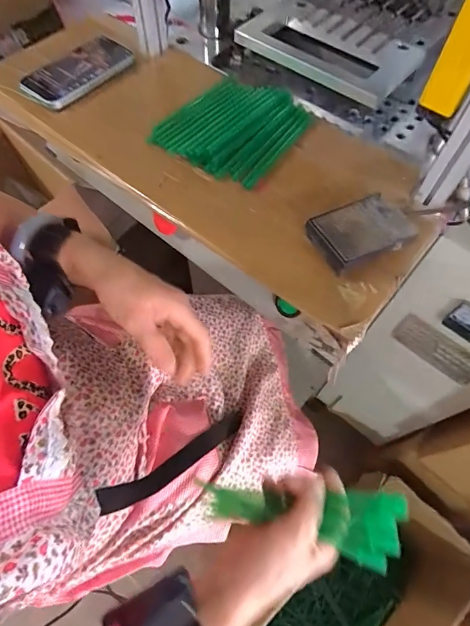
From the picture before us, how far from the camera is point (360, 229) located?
0.385m

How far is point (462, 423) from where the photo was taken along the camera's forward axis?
725 millimetres

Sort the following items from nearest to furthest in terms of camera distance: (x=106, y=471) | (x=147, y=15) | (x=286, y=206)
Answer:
(x=106, y=471) → (x=286, y=206) → (x=147, y=15)

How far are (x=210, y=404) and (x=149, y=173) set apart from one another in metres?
0.327

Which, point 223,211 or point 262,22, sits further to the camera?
point 262,22

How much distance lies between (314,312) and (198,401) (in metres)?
0.249

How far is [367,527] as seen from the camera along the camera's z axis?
0.315 m

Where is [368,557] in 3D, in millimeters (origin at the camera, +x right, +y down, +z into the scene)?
(106, 195, 302)

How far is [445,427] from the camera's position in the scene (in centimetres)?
77.4

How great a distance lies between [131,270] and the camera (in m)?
0.350

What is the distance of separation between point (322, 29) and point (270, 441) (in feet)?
1.947

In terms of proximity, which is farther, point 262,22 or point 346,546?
point 262,22

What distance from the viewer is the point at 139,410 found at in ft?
1.424

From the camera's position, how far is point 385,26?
527mm

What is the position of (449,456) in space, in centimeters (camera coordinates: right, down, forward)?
(42.5, 28.4, 75.1)

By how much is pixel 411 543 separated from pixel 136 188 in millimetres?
1143

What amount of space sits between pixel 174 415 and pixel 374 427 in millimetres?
738

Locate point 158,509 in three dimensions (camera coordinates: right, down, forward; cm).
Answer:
(-9.2, 23.8, 45.6)

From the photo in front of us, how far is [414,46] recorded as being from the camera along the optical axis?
50.8cm

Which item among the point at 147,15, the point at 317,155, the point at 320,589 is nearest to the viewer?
the point at 317,155

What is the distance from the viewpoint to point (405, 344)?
711 mm

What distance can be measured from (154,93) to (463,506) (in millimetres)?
1010

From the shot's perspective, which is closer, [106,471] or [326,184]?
[106,471]
